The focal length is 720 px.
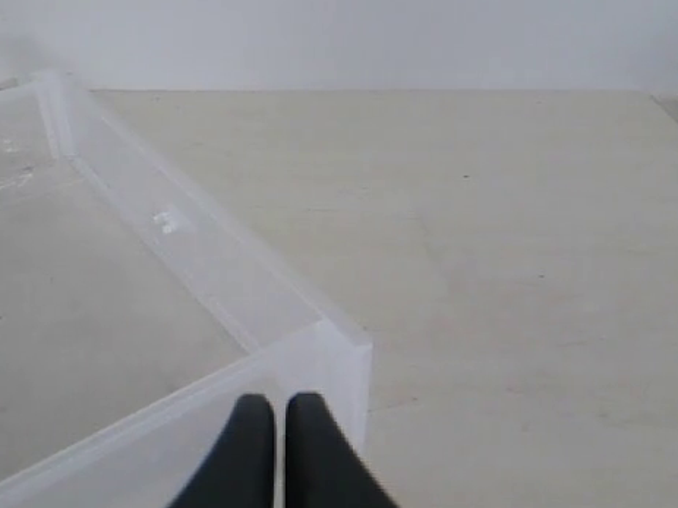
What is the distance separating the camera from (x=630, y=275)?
0.45 m

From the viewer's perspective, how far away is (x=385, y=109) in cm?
63.9

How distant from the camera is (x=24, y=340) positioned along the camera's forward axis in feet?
1.23

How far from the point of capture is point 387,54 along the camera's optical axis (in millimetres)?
649

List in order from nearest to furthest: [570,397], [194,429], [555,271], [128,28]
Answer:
[194,429] < [570,397] < [555,271] < [128,28]

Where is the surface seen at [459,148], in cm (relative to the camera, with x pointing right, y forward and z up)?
(9.5, 58.2, 8.4)

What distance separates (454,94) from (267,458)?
2.012 ft

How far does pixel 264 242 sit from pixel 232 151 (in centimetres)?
12.7

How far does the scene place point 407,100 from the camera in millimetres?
656

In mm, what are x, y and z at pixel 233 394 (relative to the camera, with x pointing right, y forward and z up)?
(-43, 294, -58)

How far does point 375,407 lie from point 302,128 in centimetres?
31.1

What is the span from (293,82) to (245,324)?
13.04 inches

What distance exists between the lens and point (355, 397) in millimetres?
321

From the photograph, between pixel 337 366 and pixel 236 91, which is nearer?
pixel 337 366

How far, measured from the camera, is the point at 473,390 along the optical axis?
0.36 m

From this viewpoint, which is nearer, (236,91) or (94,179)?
(94,179)

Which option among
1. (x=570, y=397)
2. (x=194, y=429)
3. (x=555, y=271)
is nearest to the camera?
(x=194, y=429)

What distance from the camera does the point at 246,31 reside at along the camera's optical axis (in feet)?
2.05

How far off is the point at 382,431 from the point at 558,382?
97 millimetres

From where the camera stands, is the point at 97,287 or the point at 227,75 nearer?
the point at 97,287

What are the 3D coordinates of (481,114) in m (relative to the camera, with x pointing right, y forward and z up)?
(0.122, 0.637, 0.121)

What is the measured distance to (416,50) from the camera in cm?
64.9

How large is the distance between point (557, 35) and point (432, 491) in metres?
0.47
